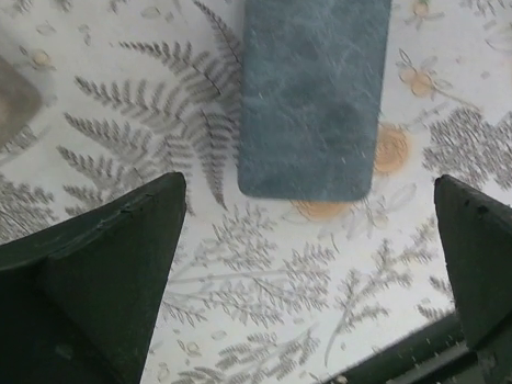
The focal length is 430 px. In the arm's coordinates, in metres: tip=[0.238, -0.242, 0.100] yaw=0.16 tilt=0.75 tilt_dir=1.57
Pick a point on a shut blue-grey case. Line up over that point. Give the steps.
Shut blue-grey case: pixel (317, 26)
Going straight down, the gripper lands at: (291, 155)
Error right in the picture ≈ 0.012 m
Error up in the picture ≈ 0.059 m
Picture right, in the arm's axes = (cos(yaw), sin(yaw)) = (cos(0.16), sin(0.16)) = (0.987, 0.159)
Picture up, in the arm's axes = (-sin(yaw), cos(yaw)) = (-0.159, 0.987)
Move = error right · picture right + error up · picture up = 0.012 · (0.987, 0.159) + 0.059 · (-0.159, 0.987) = (0.002, 0.060) m
New position = tip + move = (0.238, -0.242) + (0.002, 0.060) = (0.240, -0.182) m
Distance to move = √(0.002² + 0.060²) = 0.060 m
Already lined up (within 0.02 m)? 0.060 ≥ 0.02, so no
